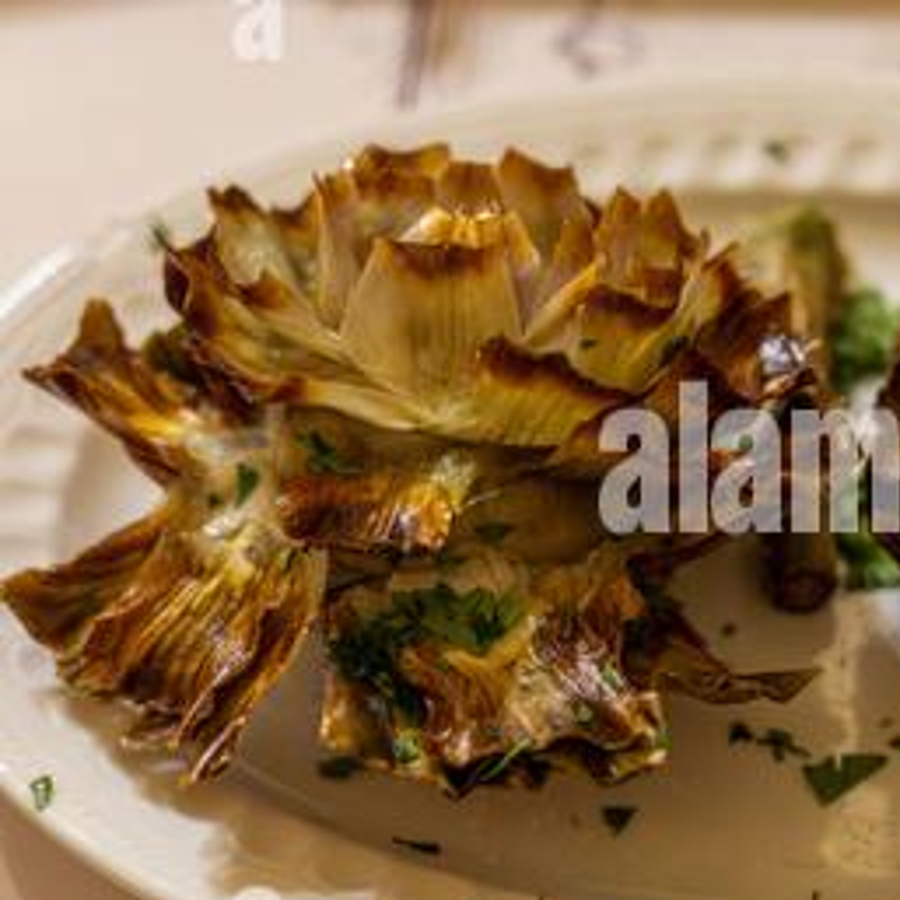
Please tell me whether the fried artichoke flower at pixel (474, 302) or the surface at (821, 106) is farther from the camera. surface at (821, 106)
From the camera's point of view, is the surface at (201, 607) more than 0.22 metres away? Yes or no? yes
